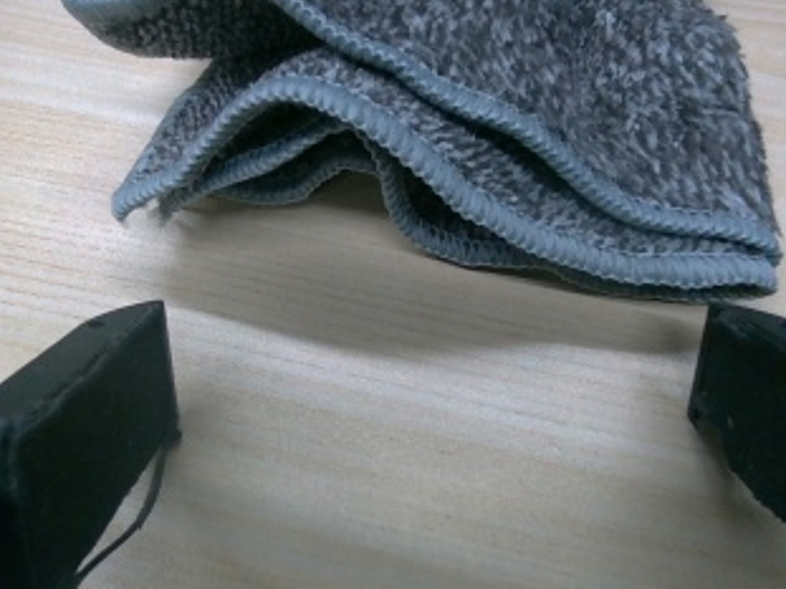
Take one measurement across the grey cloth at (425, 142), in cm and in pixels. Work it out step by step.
Actual span ≈ 11.5 cm
Endpoints: (150, 142), (761, 142)
Span in pixels = 761 - 150 = 611 px
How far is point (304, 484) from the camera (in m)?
0.093
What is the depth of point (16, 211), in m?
0.119
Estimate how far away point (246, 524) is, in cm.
9.0
